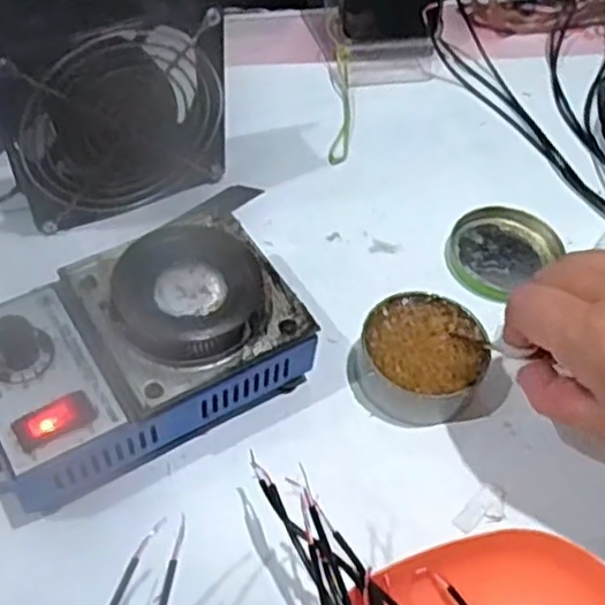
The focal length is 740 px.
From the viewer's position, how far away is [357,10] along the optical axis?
536 mm

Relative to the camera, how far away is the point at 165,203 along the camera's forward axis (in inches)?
17.86

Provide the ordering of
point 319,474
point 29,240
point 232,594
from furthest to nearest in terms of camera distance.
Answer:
point 29,240
point 319,474
point 232,594

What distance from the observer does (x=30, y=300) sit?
352 mm

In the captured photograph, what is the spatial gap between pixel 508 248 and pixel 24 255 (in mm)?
284

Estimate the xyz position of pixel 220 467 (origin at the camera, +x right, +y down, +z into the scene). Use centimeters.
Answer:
(-3.9, 7.9, 35.3)

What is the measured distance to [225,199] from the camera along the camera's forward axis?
17.89 inches

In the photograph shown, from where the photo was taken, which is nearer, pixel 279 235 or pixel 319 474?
pixel 319 474

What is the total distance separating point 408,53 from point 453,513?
1.135ft

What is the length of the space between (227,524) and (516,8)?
1.569ft

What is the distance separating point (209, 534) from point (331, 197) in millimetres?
226

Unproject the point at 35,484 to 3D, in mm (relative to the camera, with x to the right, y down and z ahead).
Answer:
(-111, 76, 304)

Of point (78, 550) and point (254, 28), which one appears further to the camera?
point (254, 28)

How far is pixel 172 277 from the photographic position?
346 millimetres

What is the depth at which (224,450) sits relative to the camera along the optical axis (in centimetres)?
35.9

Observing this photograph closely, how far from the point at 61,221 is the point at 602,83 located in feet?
1.290

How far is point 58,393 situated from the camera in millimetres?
323

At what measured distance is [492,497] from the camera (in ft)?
1.150

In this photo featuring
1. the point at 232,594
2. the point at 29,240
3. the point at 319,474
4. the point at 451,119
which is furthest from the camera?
the point at 451,119

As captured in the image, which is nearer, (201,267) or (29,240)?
(201,267)

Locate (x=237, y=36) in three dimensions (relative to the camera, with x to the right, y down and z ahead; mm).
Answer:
(-49, -202, 566)

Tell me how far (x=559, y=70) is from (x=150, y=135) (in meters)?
0.323

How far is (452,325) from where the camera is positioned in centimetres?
38.3
